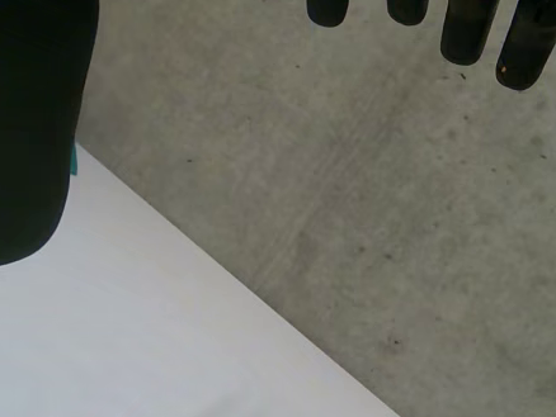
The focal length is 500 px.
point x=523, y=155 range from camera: 62.0 cm
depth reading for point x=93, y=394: 39.5 cm
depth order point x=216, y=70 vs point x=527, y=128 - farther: point x=216, y=70
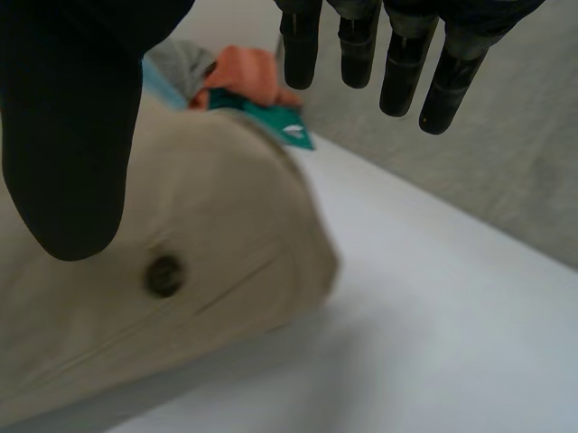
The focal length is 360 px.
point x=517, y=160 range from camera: 52.7 cm
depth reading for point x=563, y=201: 49.5 cm
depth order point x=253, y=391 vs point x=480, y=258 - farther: point x=480, y=258
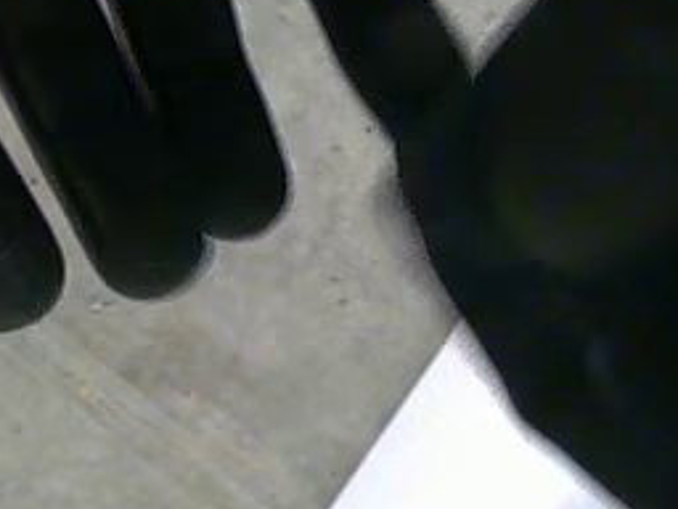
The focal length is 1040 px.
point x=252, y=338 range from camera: 51.2 cm
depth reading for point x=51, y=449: 47.1 cm
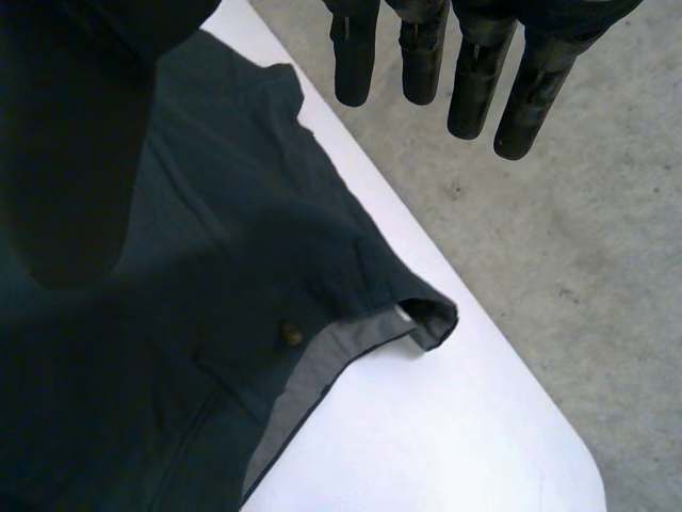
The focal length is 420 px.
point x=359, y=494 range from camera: 26.7 cm
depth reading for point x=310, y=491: 24.5 cm
